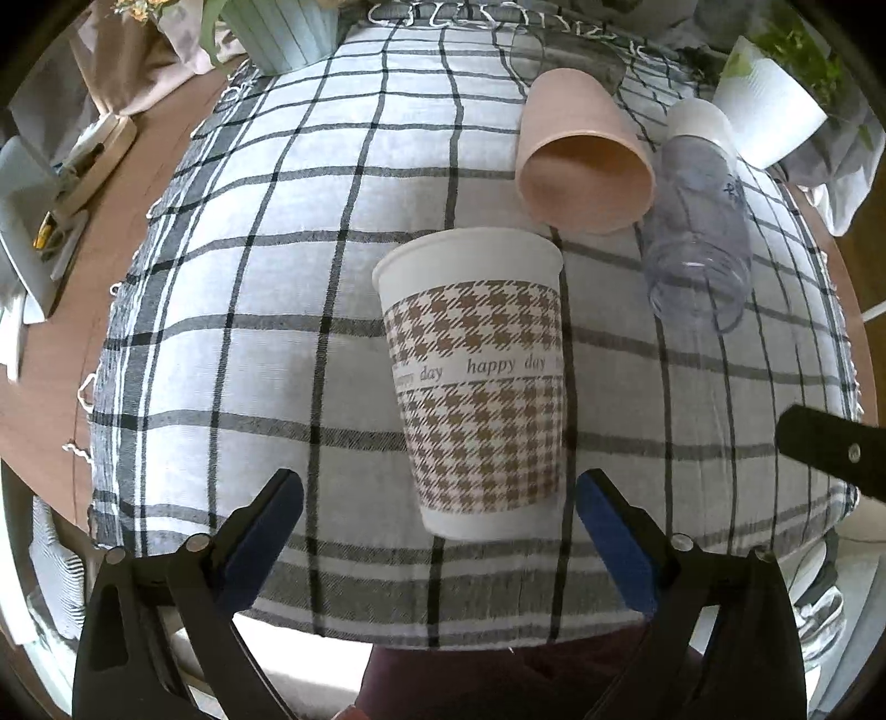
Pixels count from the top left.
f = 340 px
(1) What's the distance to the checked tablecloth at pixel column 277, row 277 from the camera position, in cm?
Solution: 16.7 cm
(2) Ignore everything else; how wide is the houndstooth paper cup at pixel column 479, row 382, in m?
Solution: 0.056 m
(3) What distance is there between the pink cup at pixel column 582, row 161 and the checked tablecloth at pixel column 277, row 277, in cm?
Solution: 19.0 cm
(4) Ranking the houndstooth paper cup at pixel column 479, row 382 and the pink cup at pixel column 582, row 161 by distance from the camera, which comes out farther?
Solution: The pink cup
